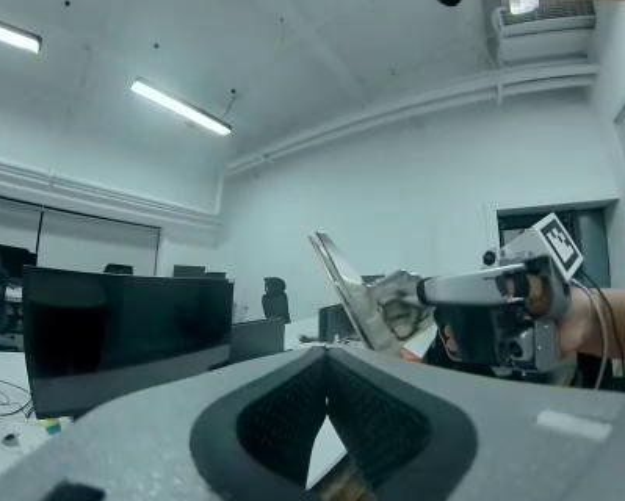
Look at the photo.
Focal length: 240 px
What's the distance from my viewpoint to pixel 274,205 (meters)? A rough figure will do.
3.50 m

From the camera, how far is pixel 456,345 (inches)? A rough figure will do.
8 in

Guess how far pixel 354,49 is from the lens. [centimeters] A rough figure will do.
194 cm

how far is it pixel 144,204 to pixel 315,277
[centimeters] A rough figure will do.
258 cm

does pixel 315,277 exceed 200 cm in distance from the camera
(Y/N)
Y

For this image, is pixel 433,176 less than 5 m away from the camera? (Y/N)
Y

